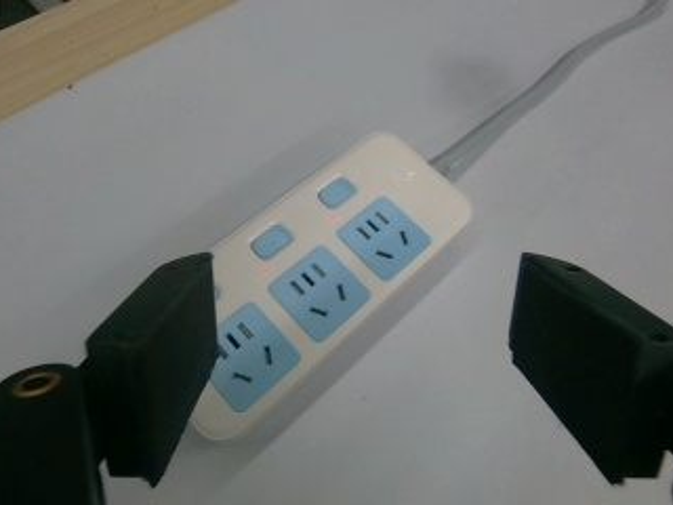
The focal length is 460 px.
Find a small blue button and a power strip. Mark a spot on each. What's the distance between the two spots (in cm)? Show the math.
Small blue button: at (276, 238), depth ≈ 21.2 cm
Power strip: at (322, 257), depth ≈ 21.0 cm
Offset across the image ≈ 2.3 cm
Depth offset = 21.2 - 21.0 = 0.2 cm
Total distance = √(offset across the image² + depth offset²) = √(2.3² + 0.2²) = 2.3 cm
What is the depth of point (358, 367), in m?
0.219
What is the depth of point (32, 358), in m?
0.209
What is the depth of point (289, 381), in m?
0.185
